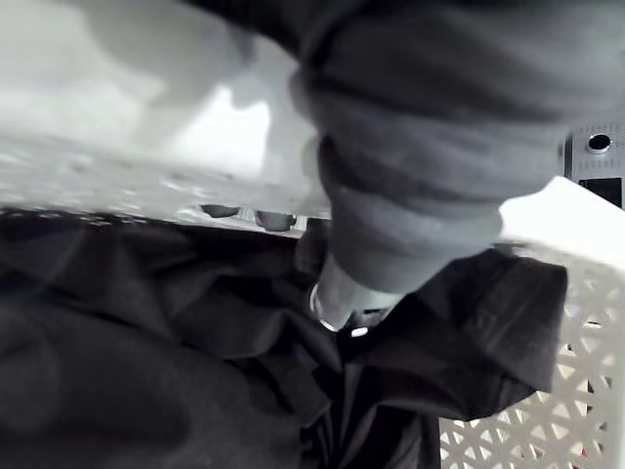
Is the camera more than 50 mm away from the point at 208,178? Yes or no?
yes
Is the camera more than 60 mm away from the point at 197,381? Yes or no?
yes
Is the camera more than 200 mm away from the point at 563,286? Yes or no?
no
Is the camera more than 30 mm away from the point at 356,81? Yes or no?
yes
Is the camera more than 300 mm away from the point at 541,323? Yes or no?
no
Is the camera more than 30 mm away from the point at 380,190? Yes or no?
yes
